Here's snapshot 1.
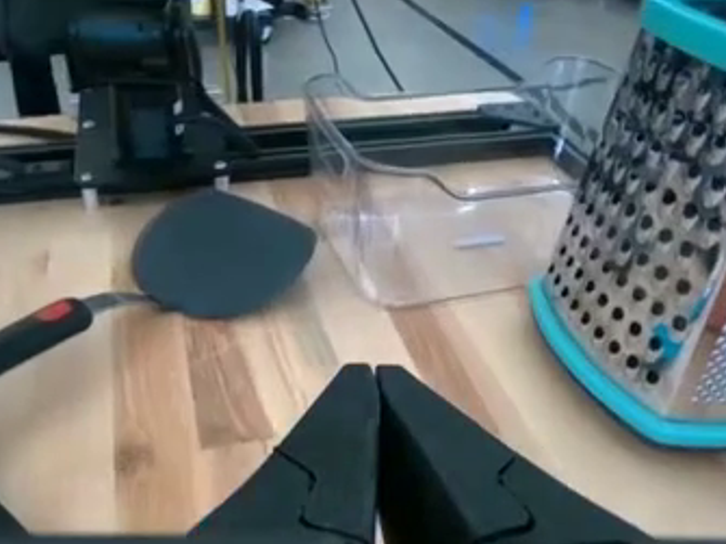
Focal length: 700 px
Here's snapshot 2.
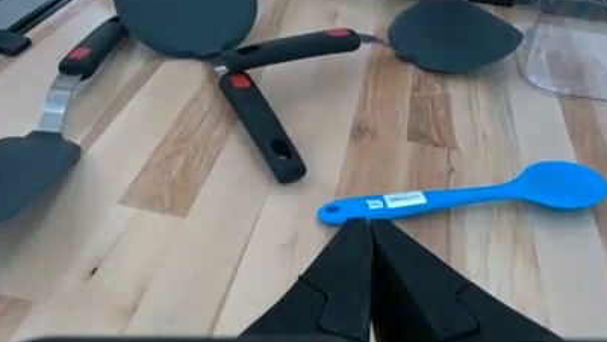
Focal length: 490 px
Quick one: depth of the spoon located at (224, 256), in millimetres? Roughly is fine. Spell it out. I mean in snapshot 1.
Four hundred seventy-five millimetres.
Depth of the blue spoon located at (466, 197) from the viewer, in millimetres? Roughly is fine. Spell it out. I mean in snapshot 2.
Three hundred eighteen millimetres.
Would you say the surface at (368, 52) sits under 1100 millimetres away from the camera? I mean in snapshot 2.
Yep.
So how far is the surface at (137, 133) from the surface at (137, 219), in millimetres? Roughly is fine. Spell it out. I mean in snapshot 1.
Seventy-two millimetres.
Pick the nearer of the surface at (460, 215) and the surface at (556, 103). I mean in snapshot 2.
The surface at (460, 215).
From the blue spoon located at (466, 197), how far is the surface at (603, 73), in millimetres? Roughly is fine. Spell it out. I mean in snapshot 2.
Two hundred fifty-seven millimetres.
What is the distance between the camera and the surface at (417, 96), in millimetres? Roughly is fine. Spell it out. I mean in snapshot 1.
Seven hundred sixty-six millimetres.
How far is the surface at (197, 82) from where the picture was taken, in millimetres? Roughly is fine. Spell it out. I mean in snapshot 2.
Four hundred twenty millimetres.
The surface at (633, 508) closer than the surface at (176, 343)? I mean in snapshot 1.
Yep.
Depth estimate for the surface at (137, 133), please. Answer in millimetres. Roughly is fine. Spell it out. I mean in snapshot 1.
Five hundred fifty-four millimetres.
